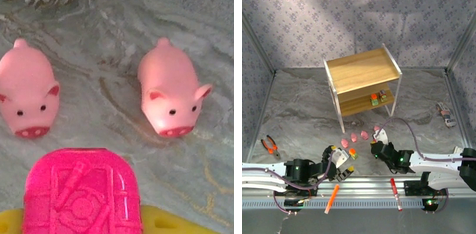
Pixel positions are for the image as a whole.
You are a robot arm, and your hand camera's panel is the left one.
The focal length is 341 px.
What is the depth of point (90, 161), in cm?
7.5
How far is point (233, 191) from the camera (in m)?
0.168
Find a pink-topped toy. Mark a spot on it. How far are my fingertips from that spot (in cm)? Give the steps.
Where the fingertips would meet: at (79, 227), depth ≈ 9.3 cm
Pink-topped toy: at (83, 218), depth ≈ 6.8 cm
Ahead = object depth - fingertip depth = 6.8 - 9.3 = -2.5 cm
Right of the fingertips ≈ 0.0 cm
Down from the fingertips ≈ -1.1 cm
Distance = √(ahead² + right² + down²) = √((-2.5)² + 0.0² + (-1.1)²) = 2.7 cm
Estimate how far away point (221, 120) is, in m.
0.186
